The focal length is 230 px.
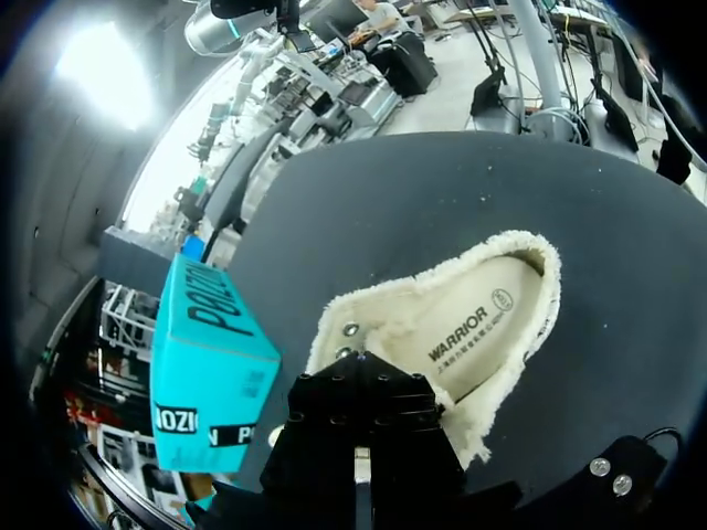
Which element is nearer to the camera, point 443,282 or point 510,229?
point 443,282

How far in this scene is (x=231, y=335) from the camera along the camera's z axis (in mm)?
263

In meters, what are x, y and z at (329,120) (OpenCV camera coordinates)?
(-0.299, -1.432, 1.860)

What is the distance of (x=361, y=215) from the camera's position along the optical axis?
11.43 inches

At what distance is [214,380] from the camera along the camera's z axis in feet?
0.715

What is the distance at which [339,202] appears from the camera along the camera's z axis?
33.4 cm

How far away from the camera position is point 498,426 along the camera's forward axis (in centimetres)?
11.9

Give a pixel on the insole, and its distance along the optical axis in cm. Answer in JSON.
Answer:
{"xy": [486, 327], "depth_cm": 13.6}

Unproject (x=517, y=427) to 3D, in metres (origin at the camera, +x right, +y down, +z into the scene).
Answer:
(0.110, 0.110, 0.109)

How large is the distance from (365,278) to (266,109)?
13.298 ft

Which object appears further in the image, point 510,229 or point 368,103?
point 368,103

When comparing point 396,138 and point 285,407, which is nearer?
point 285,407

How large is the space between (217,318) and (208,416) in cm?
14.2

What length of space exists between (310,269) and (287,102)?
395.3cm

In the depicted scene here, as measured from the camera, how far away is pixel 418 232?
228 mm

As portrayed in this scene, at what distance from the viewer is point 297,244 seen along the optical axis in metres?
0.363

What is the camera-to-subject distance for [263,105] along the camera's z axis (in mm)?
2797

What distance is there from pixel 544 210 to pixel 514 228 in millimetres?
35
